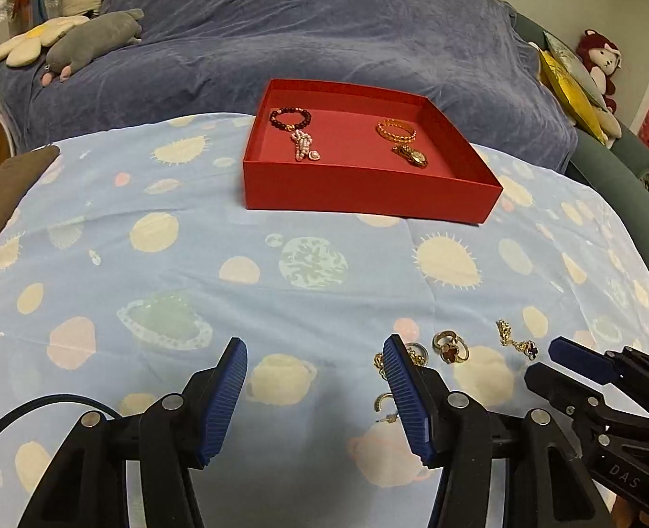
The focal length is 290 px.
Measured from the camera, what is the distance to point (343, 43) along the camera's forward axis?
30.18 inches

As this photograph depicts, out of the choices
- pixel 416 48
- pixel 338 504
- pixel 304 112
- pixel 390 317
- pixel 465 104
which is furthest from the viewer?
pixel 416 48

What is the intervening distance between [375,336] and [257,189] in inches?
5.80

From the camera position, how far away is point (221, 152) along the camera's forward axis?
30.3 centimetres

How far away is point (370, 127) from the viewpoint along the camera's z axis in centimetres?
38.5

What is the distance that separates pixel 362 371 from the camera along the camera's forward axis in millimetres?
175

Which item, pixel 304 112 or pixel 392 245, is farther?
pixel 304 112

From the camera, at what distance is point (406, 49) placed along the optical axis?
33.58 inches

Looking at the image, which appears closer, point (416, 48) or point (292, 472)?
point (292, 472)

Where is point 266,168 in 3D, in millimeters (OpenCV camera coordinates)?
(-45, -74, 219)

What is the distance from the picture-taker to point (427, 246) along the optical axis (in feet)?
0.825

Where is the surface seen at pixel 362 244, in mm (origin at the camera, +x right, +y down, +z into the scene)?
(31, -16, 242)

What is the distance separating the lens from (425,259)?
0.795ft

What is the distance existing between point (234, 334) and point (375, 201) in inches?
6.31

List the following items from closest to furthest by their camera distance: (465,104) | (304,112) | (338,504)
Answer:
(338,504), (304,112), (465,104)

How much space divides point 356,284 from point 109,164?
1.036 feet

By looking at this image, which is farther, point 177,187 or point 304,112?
point 304,112

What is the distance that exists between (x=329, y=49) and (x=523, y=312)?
84.1 cm

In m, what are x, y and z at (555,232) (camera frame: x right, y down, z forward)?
(0.316, -0.045, 0.312)

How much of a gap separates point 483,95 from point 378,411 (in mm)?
991

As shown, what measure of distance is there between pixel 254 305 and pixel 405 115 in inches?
15.05

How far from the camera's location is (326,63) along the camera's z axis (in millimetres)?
671

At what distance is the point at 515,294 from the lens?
0.763ft
